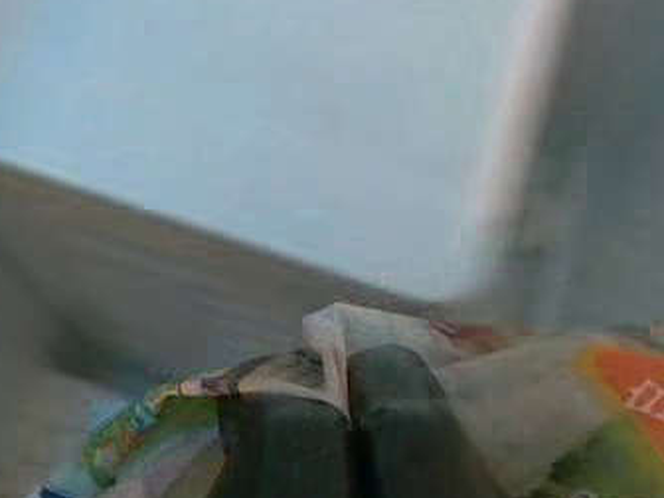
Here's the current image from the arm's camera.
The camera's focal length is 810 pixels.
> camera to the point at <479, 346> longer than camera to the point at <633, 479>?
yep
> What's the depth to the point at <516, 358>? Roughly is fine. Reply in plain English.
0.10m or so.
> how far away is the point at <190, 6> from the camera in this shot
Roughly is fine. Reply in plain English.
0.12m, roughly.
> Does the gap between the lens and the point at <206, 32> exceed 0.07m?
yep
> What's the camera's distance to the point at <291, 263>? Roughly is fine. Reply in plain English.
Close to 0.11m.
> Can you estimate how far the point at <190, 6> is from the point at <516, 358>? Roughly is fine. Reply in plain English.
It comes to 0.07m.
